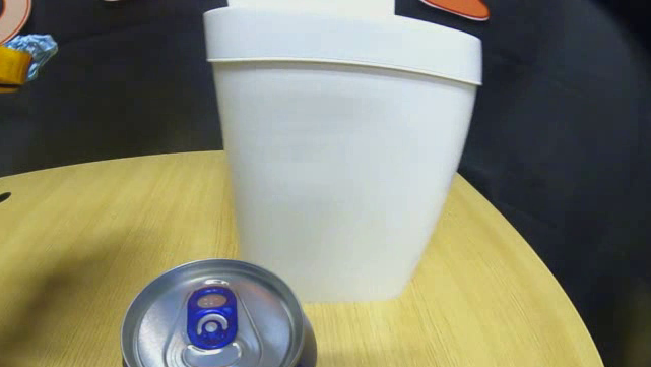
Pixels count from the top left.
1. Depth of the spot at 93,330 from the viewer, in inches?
7.8 in
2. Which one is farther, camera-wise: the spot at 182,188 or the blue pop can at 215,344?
the spot at 182,188
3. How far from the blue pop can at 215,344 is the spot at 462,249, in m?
0.388 m
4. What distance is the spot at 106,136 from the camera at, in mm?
544 mm
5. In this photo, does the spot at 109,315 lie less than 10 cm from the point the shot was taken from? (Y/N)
N
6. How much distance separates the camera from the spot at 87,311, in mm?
217 mm
